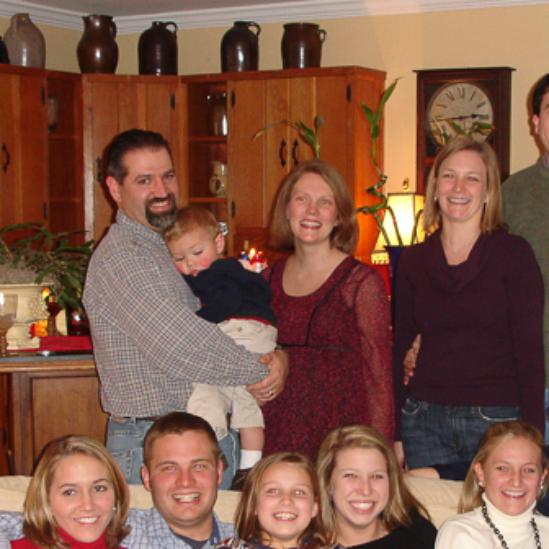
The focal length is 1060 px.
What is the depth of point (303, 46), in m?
5.57
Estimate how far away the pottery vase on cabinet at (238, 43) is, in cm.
571.9
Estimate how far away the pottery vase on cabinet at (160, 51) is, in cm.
590.6
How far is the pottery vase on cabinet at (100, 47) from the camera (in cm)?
584.8
